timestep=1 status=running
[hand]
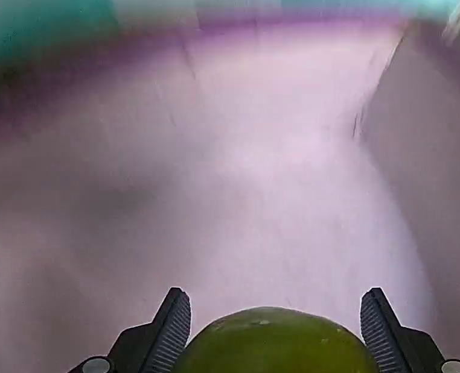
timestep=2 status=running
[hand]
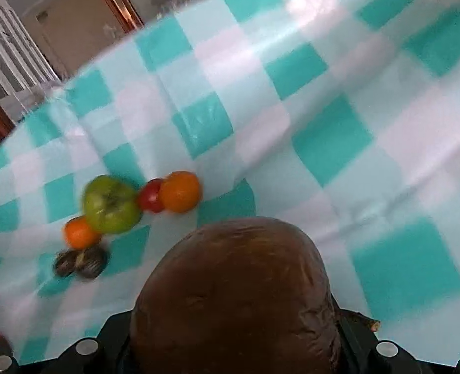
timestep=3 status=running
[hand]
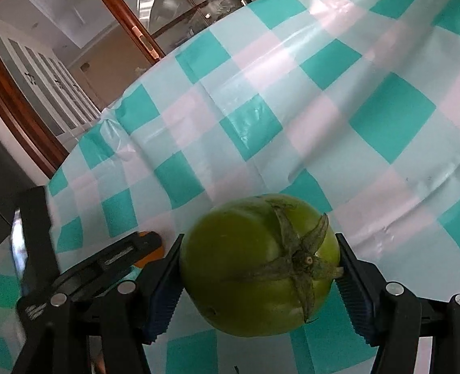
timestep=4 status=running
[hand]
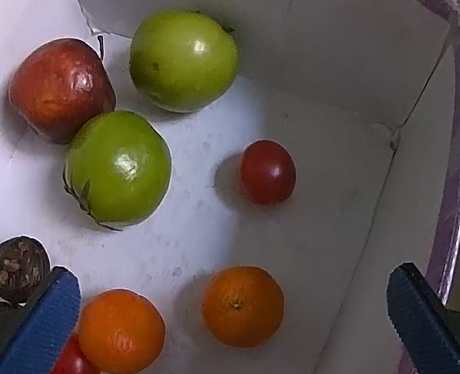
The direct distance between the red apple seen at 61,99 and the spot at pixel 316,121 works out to 5.9 inches.
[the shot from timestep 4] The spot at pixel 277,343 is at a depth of 8.1 inches.
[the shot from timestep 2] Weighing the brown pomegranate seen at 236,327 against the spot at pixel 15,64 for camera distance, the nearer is the brown pomegranate seen at 236,327.
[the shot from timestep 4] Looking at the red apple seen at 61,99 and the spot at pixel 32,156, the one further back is the spot at pixel 32,156.
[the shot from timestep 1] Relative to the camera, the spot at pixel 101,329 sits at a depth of 7.6 inches.
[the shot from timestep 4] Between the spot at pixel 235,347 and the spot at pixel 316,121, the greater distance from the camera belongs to the spot at pixel 316,121.
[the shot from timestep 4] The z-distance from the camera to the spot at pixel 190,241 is 9.0 inches.
